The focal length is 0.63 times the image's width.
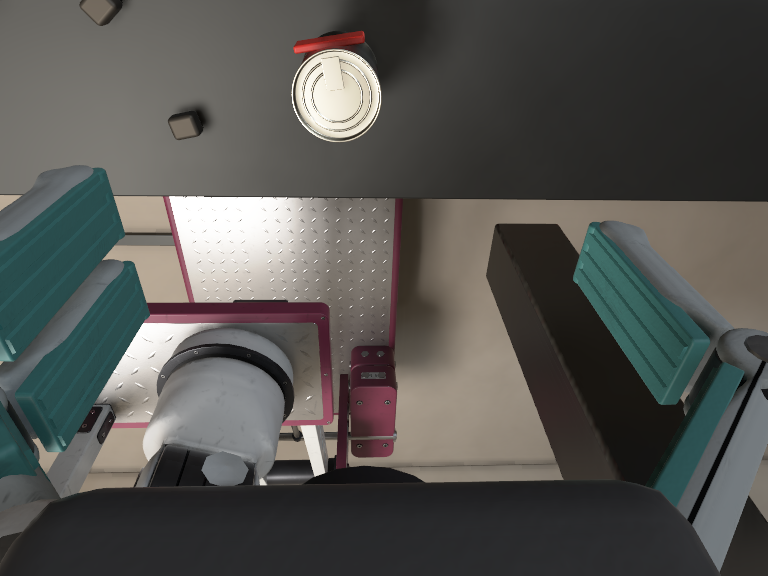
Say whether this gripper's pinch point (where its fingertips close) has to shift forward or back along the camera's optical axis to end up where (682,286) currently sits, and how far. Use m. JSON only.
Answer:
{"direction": "back", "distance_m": 0.027}

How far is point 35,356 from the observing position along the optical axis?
0.327ft

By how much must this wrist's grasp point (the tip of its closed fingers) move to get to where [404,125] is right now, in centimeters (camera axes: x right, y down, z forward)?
(2.7, -15.2, 36.0)

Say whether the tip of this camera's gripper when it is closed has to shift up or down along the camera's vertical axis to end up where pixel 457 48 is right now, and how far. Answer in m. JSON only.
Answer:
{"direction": "up", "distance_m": 0.211}

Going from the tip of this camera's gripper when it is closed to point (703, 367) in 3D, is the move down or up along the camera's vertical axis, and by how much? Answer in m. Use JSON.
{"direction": "down", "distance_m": 0.027}

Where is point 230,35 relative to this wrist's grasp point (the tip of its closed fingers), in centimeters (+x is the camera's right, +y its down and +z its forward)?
(-13.1, -21.6, 30.7)

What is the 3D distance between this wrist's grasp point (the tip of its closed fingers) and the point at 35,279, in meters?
0.072

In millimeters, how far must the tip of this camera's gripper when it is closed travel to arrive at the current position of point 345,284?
1108

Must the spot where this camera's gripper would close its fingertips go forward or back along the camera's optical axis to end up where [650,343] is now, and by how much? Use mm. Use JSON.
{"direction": "back", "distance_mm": 29}

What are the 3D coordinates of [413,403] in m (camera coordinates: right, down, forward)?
(0.112, 0.437, 1.856)

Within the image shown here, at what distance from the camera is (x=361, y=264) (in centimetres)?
120.4

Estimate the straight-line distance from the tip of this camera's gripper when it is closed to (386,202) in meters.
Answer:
0.996

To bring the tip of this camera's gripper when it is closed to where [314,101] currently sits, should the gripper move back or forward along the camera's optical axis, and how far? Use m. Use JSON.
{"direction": "forward", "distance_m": 0.260}

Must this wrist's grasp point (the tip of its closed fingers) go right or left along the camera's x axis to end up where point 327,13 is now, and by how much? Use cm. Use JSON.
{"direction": "left", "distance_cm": 4.4}

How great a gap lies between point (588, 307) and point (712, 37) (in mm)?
391

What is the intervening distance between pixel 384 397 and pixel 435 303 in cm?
43.7

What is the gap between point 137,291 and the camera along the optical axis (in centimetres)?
13.2

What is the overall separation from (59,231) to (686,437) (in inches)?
4.64

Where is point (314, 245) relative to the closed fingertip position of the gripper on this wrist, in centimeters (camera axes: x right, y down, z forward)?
(-15.9, -9.1, 103.5)

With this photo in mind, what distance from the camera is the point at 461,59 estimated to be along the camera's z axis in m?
0.459
